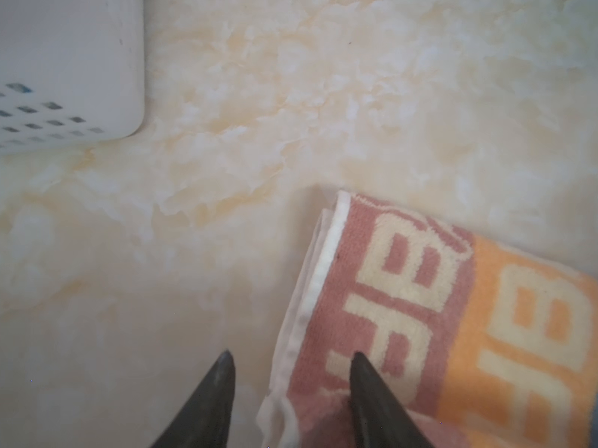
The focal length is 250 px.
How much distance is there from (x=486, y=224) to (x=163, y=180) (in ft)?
0.636

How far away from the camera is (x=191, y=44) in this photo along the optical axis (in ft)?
0.575

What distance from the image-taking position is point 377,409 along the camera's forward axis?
67mm

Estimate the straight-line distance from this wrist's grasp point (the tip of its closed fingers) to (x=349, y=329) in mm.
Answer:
31

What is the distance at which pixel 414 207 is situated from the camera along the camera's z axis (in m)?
0.152

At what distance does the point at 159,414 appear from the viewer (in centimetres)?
12.0

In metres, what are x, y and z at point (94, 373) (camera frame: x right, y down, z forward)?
(-0.103, 0.070, 0.123)

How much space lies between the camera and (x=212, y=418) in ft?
0.225

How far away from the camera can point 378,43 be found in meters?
0.181

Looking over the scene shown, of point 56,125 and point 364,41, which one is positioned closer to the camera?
point 56,125

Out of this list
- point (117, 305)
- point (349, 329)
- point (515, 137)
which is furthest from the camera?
point (515, 137)

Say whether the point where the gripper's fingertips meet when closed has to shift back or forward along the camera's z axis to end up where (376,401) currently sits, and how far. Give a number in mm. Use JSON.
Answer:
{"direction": "back", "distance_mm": 25}

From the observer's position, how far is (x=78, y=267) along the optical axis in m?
0.135

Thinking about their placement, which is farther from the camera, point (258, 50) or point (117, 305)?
point (258, 50)

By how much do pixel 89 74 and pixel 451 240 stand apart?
0.566 ft

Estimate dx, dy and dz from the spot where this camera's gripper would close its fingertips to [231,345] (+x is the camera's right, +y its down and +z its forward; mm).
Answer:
(-31, 8, 35)

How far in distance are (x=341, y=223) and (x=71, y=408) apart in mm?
156

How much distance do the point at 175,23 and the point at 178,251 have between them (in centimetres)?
15.7

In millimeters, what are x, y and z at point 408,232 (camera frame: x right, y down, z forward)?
(50, 4, 117)

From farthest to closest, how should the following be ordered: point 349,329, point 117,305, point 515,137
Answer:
point 515,137
point 117,305
point 349,329

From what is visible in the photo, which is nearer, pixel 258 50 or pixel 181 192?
pixel 181 192

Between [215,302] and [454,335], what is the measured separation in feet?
0.380

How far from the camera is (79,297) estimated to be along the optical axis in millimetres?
132

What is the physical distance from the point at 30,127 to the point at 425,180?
0.213 meters

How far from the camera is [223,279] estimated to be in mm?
137

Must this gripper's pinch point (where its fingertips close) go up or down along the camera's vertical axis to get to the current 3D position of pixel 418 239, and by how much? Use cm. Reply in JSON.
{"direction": "up", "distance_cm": 4.4}

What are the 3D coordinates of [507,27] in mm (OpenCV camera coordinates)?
(152, -135, 189)
